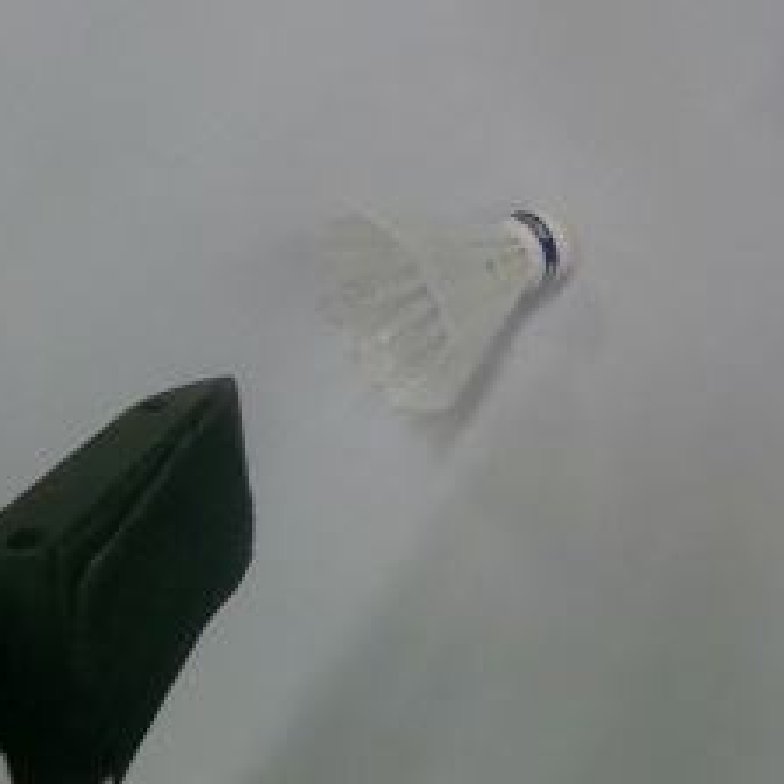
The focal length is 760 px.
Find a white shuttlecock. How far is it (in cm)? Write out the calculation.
Location: (411, 313)
Edge pixels: (449, 227), (453, 402)
Size in the image = √((453 - 449)² + (402 - 227)²) = 175 px
Actual size ≈ 5.5 cm
Depth = focal length · actual size / size in the image = 760 · 5.5 / 175 = 23.9 cm
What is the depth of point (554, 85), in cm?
29.5
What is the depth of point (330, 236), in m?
0.26
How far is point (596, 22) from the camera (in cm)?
30.9
